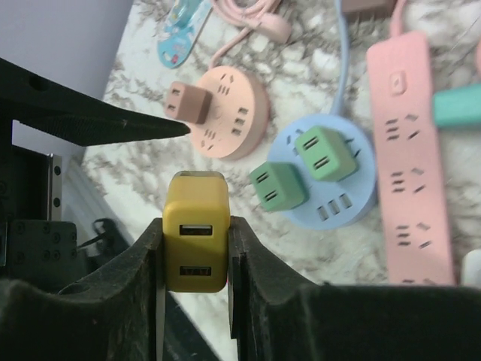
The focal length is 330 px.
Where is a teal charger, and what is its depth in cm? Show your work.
Location: (474, 105)
Edge pixels: (475, 84), (476, 126)
Size in pixels = √((476 - 475)² + (126 - 84)²) = 42 px
Actual size ≈ 2.8 cm
Depth = focal length · actual size / size in pixels = 330 · 2.8 / 42 = 22.0 cm
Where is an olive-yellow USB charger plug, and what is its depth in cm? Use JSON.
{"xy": [195, 214], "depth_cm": 12.2}
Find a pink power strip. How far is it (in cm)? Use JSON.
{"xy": [399, 71], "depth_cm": 25.5}
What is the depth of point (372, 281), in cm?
29.6
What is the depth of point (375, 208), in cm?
29.3
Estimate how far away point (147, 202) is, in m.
0.522
